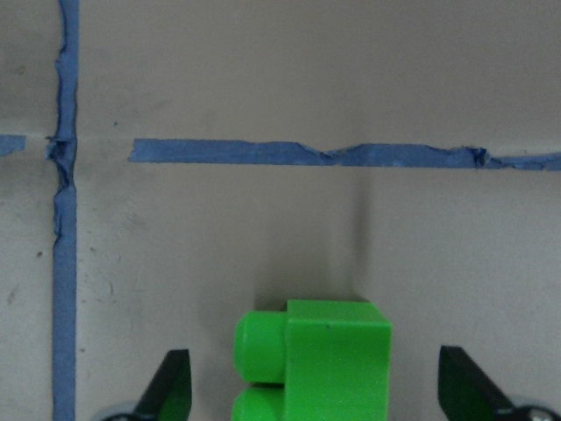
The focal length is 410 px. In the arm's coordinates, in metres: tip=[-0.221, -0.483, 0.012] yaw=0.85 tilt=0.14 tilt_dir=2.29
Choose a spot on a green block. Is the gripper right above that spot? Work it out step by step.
Green block: pixel (330, 359)
Going straight down, the gripper lands at: (312, 357)
Offset right in the image ≈ 0.005 m
Offset up in the image ≈ 0.005 m
Image right, in the arm's axes = (cos(yaw), sin(yaw)) = (cos(0.85), sin(0.85)) = (0.660, 0.751)
Image up, in the arm's axes = (-sin(yaw), cos(yaw)) = (-0.751, 0.660)
Move = offset right × image right + offset up × image up = 0.005 × (0.660, 0.751) + 0.005 × (-0.751, 0.660) = (0.000, 0.007) m
Goal = tip + move = (-0.221, -0.483) + (0.000, 0.007) = (-0.221, -0.476) m
Distance to move = √(0.000² + 0.007²) = 0.007 m
Lined up (within 0.02 m)? 0.007 < 0.02, so yes
